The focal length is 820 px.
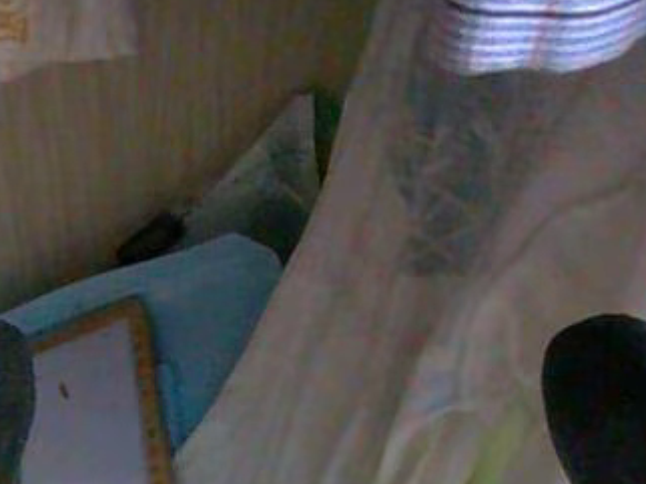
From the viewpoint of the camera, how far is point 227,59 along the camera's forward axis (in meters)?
0.492

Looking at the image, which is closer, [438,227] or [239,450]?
[438,227]

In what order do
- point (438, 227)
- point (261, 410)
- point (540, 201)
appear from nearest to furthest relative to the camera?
point (540, 201) < point (438, 227) < point (261, 410)

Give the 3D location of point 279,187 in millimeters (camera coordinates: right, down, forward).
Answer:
(-28, -33, 531)

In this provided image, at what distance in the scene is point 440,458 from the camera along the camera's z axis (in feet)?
0.944

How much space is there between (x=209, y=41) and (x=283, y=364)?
0.615ft

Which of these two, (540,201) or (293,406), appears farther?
(293,406)

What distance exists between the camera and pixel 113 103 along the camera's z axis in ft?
1.638

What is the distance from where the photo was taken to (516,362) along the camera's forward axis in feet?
0.838

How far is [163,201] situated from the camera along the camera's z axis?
1.800 ft

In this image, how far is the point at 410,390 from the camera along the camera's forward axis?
291 mm

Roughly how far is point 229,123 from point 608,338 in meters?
0.442

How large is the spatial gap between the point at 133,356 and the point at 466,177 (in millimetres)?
251

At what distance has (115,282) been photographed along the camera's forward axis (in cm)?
51.9

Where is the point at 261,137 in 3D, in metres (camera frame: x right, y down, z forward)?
(-0.039, -0.064, 0.529)

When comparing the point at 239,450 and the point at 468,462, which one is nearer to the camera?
the point at 468,462

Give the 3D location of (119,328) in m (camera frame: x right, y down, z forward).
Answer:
(-0.122, 0.052, 0.499)

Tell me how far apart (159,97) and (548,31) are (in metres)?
0.400

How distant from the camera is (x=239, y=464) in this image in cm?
44.6

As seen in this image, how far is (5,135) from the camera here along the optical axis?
503 millimetres

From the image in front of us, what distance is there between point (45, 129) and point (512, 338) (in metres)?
0.347

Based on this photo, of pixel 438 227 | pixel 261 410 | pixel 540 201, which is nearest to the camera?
pixel 540 201

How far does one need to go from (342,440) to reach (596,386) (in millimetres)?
297
